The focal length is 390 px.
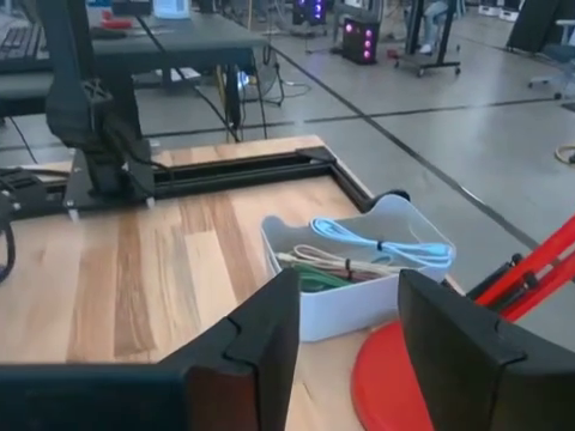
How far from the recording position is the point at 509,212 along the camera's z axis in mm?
2371

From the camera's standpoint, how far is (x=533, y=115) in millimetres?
3737

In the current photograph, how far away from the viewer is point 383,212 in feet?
1.685

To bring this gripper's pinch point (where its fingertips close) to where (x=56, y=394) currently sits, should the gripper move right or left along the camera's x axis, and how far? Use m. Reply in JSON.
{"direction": "left", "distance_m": 0.039}

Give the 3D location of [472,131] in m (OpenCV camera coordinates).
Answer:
(1.640, -0.747, 3.369)

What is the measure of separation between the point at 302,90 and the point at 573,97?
3.069m

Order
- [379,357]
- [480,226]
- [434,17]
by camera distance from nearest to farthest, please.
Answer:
[379,357] < [480,226] < [434,17]

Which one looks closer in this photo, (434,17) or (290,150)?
(290,150)

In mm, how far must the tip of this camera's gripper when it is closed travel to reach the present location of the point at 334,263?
364

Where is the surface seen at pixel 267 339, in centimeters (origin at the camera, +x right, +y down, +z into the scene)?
(-0.3, 2.1, 6.7)

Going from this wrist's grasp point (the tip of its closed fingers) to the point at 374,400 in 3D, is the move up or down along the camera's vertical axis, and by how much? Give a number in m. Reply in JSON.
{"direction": "down", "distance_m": 0.143}

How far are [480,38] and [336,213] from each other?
6.635 meters

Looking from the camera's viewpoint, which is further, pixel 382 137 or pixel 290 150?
pixel 382 137

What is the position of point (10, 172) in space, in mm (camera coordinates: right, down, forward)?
(-454, -70, 673)

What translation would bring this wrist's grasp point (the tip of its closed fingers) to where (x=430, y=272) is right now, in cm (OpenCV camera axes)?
(13.3, 4.1, 29.5)

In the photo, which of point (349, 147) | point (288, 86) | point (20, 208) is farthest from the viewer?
point (288, 86)

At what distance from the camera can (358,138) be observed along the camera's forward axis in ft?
10.442

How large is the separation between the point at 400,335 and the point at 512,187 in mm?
2674

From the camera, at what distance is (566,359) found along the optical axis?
0.057 m

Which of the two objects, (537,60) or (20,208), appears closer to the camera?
(20,208)

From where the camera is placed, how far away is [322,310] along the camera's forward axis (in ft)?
1.260

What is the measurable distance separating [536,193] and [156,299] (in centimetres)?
279.6

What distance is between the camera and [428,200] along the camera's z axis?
243.8 cm

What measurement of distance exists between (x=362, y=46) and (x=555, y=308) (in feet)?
14.003

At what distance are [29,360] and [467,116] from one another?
12.928ft

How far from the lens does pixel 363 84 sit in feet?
14.163

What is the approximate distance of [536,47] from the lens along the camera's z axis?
5017 mm
